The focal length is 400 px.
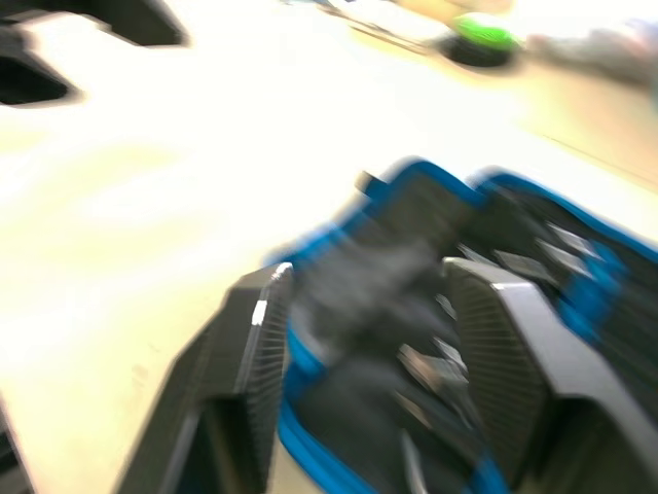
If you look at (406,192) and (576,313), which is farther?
(406,192)

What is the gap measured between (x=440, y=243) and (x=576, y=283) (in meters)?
0.07

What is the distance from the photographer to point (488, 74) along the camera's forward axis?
391 mm

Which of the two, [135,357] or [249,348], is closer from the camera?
[249,348]

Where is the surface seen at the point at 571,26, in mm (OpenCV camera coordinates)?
(250, -223, 410)

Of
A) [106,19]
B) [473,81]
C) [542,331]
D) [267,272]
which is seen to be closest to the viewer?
[542,331]

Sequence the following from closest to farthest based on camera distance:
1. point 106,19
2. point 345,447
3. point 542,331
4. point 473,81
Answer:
point 542,331 → point 345,447 → point 106,19 → point 473,81

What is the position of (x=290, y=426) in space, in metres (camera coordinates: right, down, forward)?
(-0.014, 0.068, 0.149)

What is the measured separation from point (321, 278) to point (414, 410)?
0.07 meters

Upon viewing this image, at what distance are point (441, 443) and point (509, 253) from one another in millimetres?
107

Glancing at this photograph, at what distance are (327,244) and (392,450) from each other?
10.3 cm

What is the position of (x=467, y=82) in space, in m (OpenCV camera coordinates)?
(0.130, -0.150, 0.374)

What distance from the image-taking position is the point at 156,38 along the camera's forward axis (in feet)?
0.68

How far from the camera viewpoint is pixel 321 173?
25.9cm

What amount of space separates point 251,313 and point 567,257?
18.9 centimetres

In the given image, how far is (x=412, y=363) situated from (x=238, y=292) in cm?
10.9

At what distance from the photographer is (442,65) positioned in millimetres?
401

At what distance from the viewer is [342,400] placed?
0.15 metres

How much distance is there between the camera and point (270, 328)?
0.244 ft

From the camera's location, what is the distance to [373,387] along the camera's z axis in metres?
0.16

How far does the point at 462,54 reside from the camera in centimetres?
42.4

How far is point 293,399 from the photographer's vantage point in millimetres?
156

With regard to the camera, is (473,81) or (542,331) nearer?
(542,331)
